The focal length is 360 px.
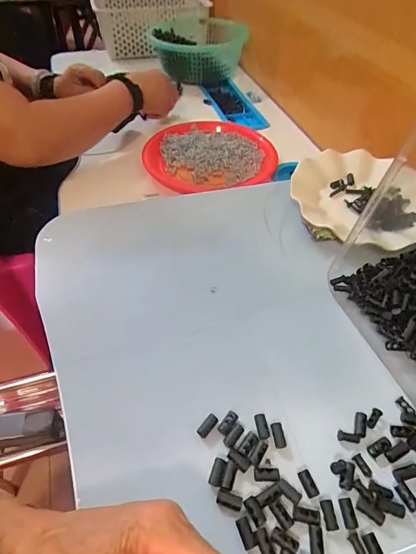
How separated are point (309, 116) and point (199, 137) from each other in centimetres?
52.4

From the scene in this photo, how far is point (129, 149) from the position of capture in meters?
0.672

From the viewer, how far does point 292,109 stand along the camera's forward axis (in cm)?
98.5

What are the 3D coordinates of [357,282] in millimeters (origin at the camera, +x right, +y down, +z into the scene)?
(152, 5, 366)

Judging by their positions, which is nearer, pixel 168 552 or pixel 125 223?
pixel 168 552

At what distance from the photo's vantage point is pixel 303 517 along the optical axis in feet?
0.819

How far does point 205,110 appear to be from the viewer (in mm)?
801

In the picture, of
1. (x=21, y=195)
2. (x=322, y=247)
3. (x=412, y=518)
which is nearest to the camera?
(x=412, y=518)

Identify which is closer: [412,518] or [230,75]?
[412,518]

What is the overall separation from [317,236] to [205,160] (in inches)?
11.58

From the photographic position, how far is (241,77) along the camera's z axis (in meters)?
0.881

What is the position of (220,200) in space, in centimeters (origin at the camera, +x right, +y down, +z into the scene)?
(1.6, -9.5, 44.9)

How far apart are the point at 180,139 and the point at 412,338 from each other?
0.514 metres

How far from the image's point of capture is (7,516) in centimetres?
22.4

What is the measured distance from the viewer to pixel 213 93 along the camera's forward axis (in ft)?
3.019

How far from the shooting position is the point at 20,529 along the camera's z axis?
0.693ft

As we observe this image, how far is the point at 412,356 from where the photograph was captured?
32.4cm

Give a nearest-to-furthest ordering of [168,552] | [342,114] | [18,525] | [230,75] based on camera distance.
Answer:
[168,552] → [18,525] → [230,75] → [342,114]

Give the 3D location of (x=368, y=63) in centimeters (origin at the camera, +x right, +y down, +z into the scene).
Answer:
(41.8, -55.5, 94.1)

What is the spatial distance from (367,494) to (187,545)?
14.5 cm

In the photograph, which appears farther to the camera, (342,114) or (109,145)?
(342,114)

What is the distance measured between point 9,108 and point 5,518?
587 mm

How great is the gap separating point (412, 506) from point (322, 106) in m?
1.005
